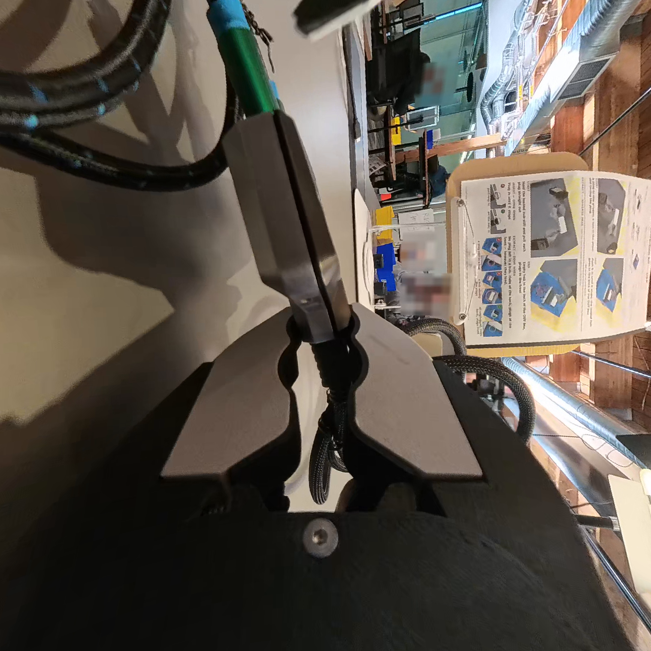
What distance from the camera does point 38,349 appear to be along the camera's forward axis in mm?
74

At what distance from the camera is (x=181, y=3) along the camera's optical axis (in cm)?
12.4

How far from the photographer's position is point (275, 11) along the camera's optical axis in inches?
8.28

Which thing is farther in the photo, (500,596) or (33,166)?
(33,166)

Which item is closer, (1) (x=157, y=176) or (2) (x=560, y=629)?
(2) (x=560, y=629)

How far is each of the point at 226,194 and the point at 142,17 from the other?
0.077 m

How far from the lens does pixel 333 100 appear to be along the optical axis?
36.1 cm

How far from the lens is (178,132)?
120mm

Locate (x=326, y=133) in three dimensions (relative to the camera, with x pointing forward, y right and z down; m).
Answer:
(0.329, 0.002, -0.207)

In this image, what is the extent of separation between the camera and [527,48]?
4904 mm

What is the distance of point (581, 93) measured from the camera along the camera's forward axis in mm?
3526

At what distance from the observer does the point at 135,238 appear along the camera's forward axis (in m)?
0.100

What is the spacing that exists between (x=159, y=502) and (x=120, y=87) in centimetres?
9.0

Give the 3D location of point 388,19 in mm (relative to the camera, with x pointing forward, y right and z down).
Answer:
(3789, 780, -3789)

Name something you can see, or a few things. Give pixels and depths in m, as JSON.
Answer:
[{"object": "printed sheet", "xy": [550, 257], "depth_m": 0.511}, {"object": "dark braided lead", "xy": [323, 460], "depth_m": 0.148}]

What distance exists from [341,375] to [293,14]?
0.295 m

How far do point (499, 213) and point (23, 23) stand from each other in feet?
1.913
